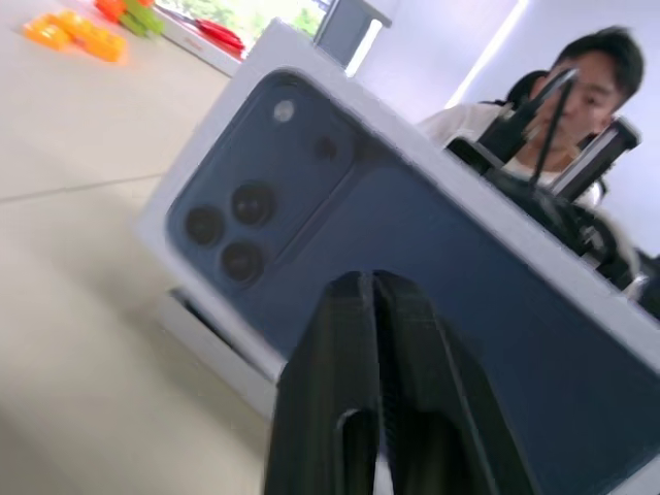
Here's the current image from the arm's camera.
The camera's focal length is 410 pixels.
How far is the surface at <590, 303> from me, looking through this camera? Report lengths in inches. About 5.0 in.
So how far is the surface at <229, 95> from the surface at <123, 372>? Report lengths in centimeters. About 12.6 cm.
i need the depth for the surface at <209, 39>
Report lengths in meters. About 0.591 m.
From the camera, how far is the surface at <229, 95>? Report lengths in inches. About 6.1 in.
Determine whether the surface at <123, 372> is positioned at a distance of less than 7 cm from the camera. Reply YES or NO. NO.
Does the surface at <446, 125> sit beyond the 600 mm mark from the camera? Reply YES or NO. YES.
